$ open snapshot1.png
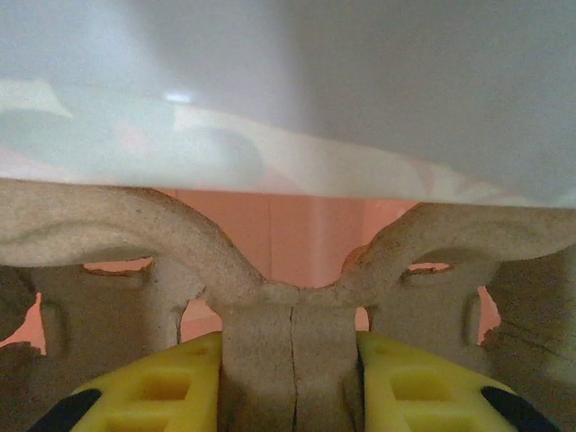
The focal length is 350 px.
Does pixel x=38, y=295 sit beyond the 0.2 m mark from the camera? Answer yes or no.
no
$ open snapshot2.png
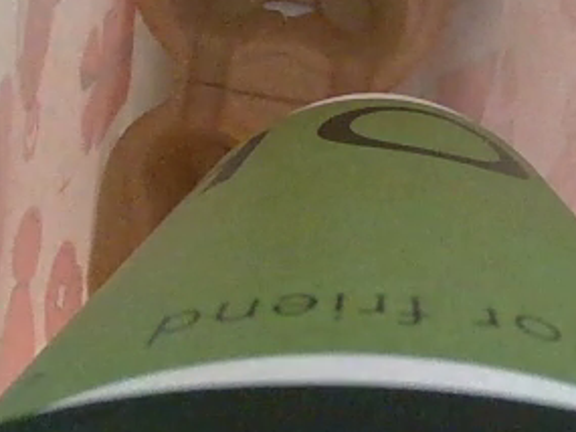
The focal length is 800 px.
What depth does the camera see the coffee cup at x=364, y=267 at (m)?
Looks like 0.065 m.
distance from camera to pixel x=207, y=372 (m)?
Looks like 0.055 m.
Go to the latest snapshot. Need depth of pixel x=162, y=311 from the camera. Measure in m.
Its depth is about 0.065 m.
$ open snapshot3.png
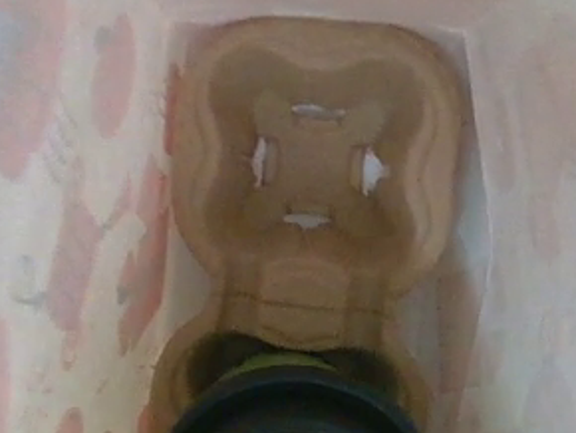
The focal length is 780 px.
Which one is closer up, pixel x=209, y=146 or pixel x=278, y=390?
It's pixel x=278, y=390.
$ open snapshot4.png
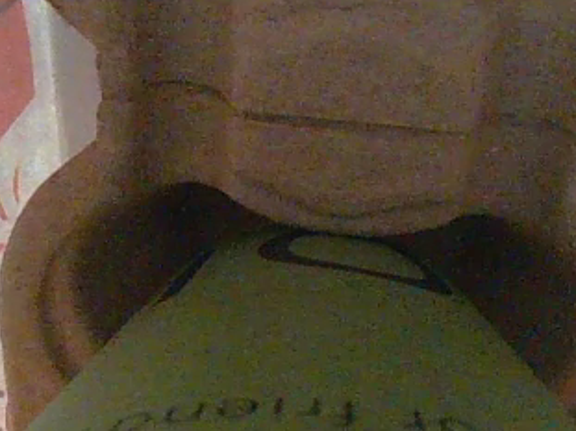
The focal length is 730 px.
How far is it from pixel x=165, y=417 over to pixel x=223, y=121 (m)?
Estimated: 0.047 m.
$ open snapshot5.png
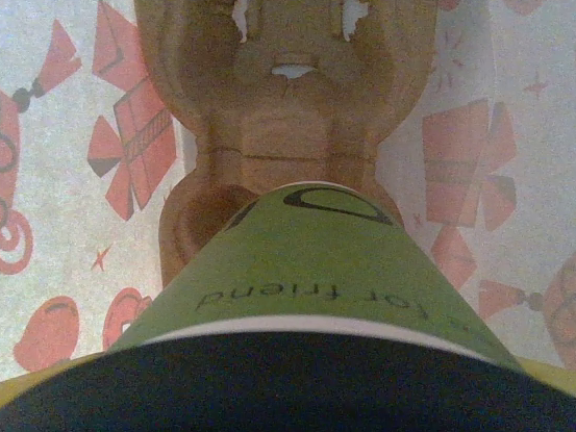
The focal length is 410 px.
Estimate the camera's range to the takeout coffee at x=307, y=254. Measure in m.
The takeout coffee at x=307, y=254 sits about 0.074 m away.
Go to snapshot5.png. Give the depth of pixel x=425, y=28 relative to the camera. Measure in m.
I'd say 0.142 m.
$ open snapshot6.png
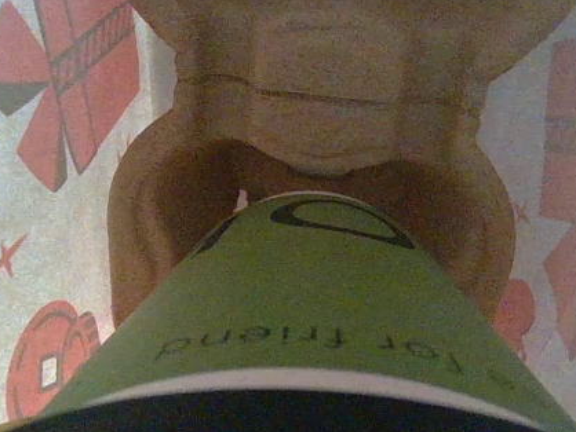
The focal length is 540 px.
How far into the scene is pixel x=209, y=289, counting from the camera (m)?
Around 0.088 m.
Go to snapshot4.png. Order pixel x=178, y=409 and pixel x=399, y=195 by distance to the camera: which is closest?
It's pixel x=178, y=409.
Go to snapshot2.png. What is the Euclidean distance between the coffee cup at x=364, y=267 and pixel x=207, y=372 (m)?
0.016 m
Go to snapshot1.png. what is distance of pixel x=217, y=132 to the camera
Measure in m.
Around 0.057 m.
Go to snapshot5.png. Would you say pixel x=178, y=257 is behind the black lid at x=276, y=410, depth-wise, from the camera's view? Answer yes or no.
yes
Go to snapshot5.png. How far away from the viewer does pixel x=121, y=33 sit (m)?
Pixel x=121, y=33 sits about 0.133 m away.
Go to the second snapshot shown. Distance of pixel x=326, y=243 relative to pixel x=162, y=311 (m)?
0.015 m or so.
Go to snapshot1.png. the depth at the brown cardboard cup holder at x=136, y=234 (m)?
I'd estimate 0.066 m.
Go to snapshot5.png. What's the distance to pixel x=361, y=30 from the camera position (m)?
The depth is 0.159 m.
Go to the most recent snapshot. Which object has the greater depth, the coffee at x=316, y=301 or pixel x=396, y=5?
Pixel x=396, y=5 is further.
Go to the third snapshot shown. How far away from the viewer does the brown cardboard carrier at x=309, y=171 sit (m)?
Around 0.337 m.
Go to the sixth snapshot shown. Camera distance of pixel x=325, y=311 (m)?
Roughly 0.080 m.
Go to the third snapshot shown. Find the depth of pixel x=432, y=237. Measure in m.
It's about 0.299 m away.
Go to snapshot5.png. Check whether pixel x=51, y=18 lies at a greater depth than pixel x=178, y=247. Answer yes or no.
no
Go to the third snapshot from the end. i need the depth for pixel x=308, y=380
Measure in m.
About 0.064 m.
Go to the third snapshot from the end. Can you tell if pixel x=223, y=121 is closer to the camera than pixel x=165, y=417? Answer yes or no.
no
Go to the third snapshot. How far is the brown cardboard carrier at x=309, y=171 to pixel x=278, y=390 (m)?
Around 0.130 m, point to point.
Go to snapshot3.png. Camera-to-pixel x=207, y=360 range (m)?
It's about 0.298 m away.
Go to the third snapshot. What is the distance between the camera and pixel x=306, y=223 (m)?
0.335 m from the camera.
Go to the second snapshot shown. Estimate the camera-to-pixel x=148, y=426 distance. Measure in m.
That's 0.053 m.
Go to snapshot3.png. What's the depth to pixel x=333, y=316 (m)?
The depth is 0.301 m.
